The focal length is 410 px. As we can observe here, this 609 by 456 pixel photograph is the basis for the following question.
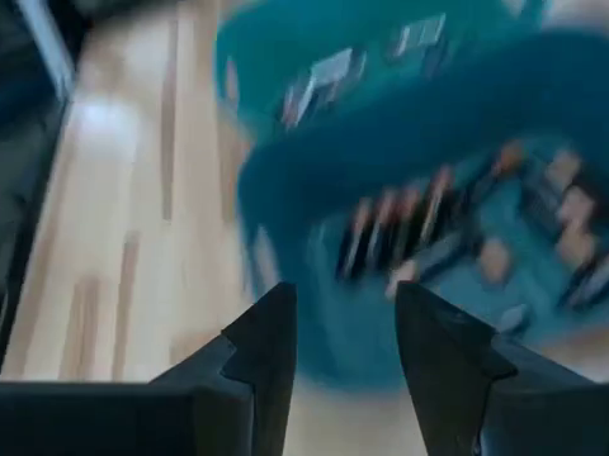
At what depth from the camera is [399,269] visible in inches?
9.40

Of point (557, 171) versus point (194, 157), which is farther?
point (194, 157)

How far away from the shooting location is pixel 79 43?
0.570m

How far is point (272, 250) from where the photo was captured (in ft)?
0.729

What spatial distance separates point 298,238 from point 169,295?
0.104m

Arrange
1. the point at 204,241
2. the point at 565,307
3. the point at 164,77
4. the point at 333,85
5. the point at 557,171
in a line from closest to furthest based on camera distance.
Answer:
the point at 565,307 < the point at 557,171 < the point at 204,241 < the point at 333,85 < the point at 164,77

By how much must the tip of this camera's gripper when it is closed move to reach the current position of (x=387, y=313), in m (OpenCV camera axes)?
(0.037, 0.029, 0.125)

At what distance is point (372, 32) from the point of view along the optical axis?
0.366 meters

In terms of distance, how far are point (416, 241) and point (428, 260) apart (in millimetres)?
15

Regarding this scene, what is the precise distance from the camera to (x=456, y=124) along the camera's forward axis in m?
0.247

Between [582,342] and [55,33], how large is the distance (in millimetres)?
616

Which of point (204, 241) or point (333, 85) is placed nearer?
point (204, 241)

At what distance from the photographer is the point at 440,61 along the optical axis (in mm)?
218

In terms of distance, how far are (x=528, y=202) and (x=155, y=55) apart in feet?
1.443

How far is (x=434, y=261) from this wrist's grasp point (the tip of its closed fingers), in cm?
13.8

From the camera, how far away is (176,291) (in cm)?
29.0

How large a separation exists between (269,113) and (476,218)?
0.622ft

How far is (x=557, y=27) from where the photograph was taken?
20.8 cm

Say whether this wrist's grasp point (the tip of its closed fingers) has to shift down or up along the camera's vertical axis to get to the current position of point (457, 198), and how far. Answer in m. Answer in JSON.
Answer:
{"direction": "up", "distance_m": 0.038}

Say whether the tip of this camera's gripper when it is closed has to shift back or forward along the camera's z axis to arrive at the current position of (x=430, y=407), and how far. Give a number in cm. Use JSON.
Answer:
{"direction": "back", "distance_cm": 2.8}

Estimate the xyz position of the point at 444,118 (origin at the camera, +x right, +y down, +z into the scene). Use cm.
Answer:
(8.2, -6.4, 24.2)

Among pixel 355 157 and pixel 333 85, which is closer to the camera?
pixel 355 157

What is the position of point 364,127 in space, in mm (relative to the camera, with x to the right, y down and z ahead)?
(34, -57, 236)

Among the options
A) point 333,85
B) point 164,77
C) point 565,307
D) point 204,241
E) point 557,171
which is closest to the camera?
point 565,307

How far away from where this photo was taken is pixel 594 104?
220 millimetres

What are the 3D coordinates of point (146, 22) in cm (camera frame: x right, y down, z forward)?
(-21.1, -27.5, 54.9)

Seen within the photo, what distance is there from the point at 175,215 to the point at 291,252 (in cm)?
12.7
